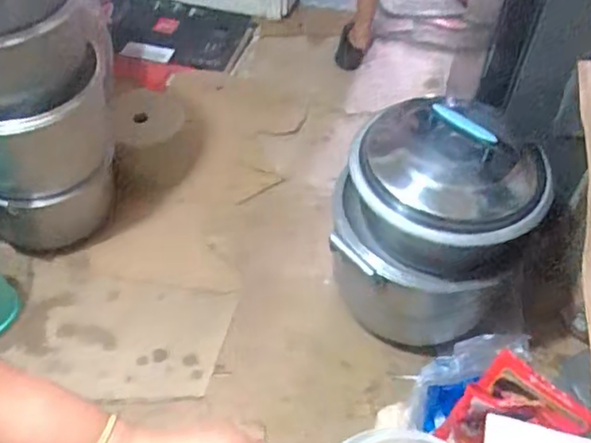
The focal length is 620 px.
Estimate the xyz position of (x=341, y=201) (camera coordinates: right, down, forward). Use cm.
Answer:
(10.0, -4.4, 134.2)

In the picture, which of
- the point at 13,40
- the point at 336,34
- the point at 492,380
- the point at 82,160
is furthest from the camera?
the point at 336,34

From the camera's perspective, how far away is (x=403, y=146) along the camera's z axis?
122.2 centimetres

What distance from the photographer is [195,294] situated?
151.4 centimetres

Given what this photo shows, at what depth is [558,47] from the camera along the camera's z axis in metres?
1.24

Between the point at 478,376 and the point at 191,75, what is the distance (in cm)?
143.3

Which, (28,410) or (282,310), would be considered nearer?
(28,410)

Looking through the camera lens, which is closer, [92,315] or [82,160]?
[82,160]

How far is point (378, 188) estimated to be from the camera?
1229mm

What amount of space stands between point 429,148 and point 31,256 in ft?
3.41

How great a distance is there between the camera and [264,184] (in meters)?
1.75

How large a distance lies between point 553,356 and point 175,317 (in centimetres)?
87.6

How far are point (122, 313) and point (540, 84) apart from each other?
1.05 meters

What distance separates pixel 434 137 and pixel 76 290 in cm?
91.4

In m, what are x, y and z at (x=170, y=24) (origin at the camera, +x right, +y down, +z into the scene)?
(-0.455, -0.718, 2.262)

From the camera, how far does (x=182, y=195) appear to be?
70.01 inches

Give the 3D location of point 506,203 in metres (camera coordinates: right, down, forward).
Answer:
(0.395, -0.033, 1.165)

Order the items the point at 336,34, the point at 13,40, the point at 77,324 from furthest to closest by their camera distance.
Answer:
the point at 336,34 > the point at 77,324 > the point at 13,40

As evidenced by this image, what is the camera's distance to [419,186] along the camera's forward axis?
46.54 inches

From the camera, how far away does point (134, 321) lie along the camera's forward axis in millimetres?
1436

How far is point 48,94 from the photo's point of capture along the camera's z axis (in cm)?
118.9

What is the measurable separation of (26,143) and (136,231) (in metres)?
0.49

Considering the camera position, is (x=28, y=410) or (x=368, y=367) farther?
(x=368, y=367)
